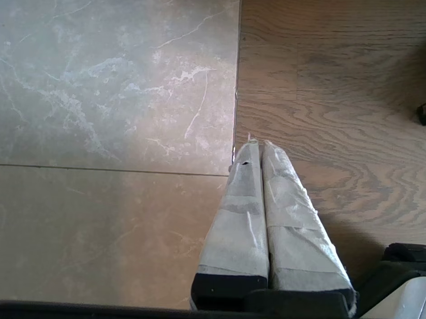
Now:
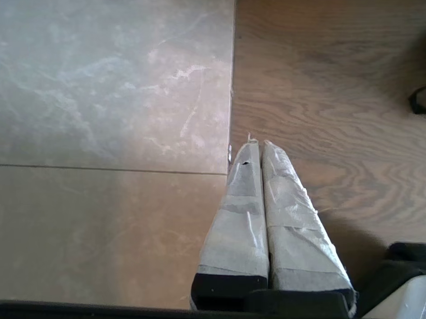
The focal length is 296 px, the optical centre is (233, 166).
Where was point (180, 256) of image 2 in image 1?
[184, 257]
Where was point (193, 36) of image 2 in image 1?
[197, 37]
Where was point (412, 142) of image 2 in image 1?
[415, 145]
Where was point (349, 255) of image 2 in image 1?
[350, 256]
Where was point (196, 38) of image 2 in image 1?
[201, 39]
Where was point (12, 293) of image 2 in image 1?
[15, 294]
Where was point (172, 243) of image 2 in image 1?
[175, 244]
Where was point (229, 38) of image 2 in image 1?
[233, 40]
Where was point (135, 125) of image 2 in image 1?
[139, 126]
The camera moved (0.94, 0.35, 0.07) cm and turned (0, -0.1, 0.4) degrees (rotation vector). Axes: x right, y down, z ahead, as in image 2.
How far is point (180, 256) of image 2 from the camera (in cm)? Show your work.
Match in image 1: (184, 257)
Lens distortion: small
Corrected for the turn = (184, 257) rotated by (0, 0.1, -0.4) degrees = (185, 257)
Parallax in x = 185 - 180 = 5 px, too small to triangulate
Estimated depth ≈ 58.6 cm
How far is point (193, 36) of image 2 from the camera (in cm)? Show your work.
Match in image 1: (197, 37)
Lens distortion: small
Corrected for the turn = (197, 37) rotated by (0, 0.1, -0.4) degrees = (197, 37)
Parallax in x = 197 - 193 = 4 px, too small to triangulate
Estimated depth ≈ 63.6 cm
